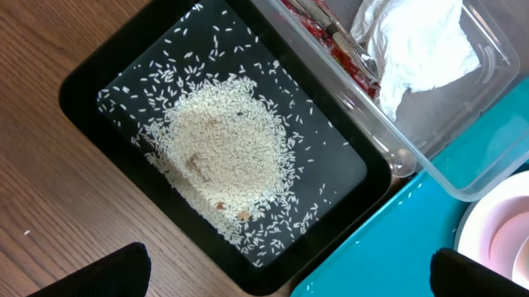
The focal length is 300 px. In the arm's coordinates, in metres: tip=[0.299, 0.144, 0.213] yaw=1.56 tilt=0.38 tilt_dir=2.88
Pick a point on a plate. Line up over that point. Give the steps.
Plate: at (509, 217)
Where the gripper would land: (270, 169)
Gap right in the image ≈ 0.271 m
Gap up in the image ≈ -0.055 m
Image right, in the arm's axes = (cos(yaw), sin(yaw)) = (cos(1.56), sin(1.56)) = (0.011, 1.000)
Image up, in the arm's axes = (-sin(yaw), cos(yaw)) = (-1.000, 0.011)
Move = gap right × image right + gap up × image up = 0.271 × (0.011, 1.000) + (-0.055) × (-1.000, 0.011) = (0.058, 0.270) m
Goal = tip + move = (0.299, 0.144) + (0.058, 0.270) = (0.357, 0.414) m
Length of the move = √(0.058² + 0.270²) = 0.276 m
Lined up before the move (within 0.02 m)? 0.276 ≥ 0.02, so no
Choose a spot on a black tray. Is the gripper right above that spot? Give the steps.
Black tray: at (99, 73)
Where the gripper would land: (270, 169)
Gap right in the image ≈ -0.162 m
Gap up in the image ≈ 0.094 m
Image right, in the arm's axes = (cos(yaw), sin(yaw)) = (cos(1.56), sin(1.56)) = (0.011, 1.000)
Image up, in the arm's axes = (-sin(yaw), cos(yaw)) = (-1.000, 0.011)
Move = gap right × image right + gap up × image up = -0.162 × (0.011, 1.000) + 0.094 × (-1.000, 0.011) = (-0.096, -0.161) m
Goal = tip + move = (0.299, 0.144) + (-0.096, -0.161) = (0.203, -0.017) m
Length of the move = √((-0.096)² + (-0.161)²) = 0.187 m
Lined up (within 0.02 m)? 0.187 ≥ 0.02, so no
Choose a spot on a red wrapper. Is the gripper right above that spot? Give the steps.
Red wrapper: at (327, 36)
Where the gripper would land: (270, 169)
Gap right in the image ≈ 0.052 m
Gap up in the image ≈ 0.130 m
Image right, in the arm's axes = (cos(yaw), sin(yaw)) = (cos(1.56), sin(1.56)) = (0.011, 1.000)
Image up, in the arm's axes = (-sin(yaw), cos(yaw)) = (-1.000, 0.011)
Move = gap right × image right + gap up × image up = 0.052 × (0.011, 1.000) + 0.130 × (-1.000, 0.011) = (-0.129, 0.053) m
Goal = tip + move = (0.299, 0.144) + (-0.129, 0.053) = (0.170, 0.197) m
Length of the move = √((-0.129)² + 0.053²) = 0.139 m
Lined up (within 0.02 m)? 0.139 ≥ 0.02, so no
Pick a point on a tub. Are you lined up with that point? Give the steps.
Tub: at (427, 163)
Where the gripper would land: (270, 169)
Gap right in the image ≈ 0.142 m
Gap up in the image ≈ 0.012 m
Image right, in the arm's axes = (cos(yaw), sin(yaw)) = (cos(1.56), sin(1.56)) = (0.011, 1.000)
Image up, in the arm's axes = (-sin(yaw), cos(yaw)) = (-1.000, 0.011)
Move = gap right × image right + gap up × image up = 0.142 × (0.011, 1.000) + 0.012 × (-1.000, 0.011) = (-0.010, 0.142) m
Goal = tip + move = (0.299, 0.144) + (-0.010, 0.142) = (0.289, 0.286) m
Length of the move = √((-0.010)² + 0.142²) = 0.142 m
Lined up (within 0.02 m)? 0.142 ≥ 0.02, so no
